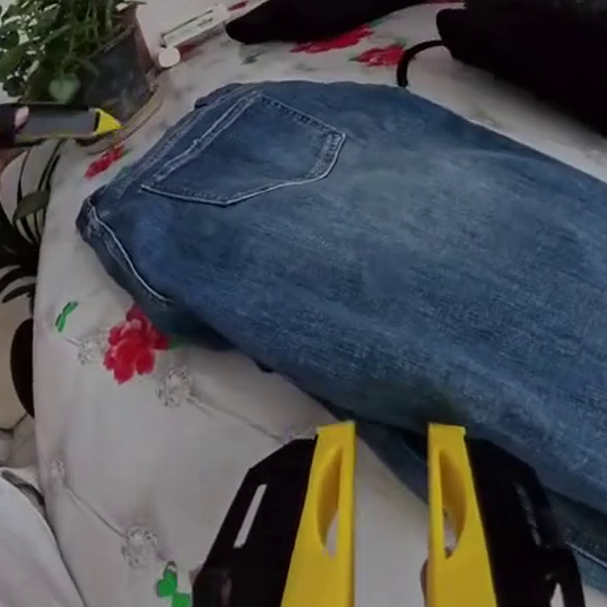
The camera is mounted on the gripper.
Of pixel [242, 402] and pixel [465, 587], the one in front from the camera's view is pixel [465, 587].
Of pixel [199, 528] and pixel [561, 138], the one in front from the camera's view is pixel [199, 528].
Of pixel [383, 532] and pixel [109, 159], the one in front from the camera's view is pixel [383, 532].
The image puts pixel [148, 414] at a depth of 31 centimeters.
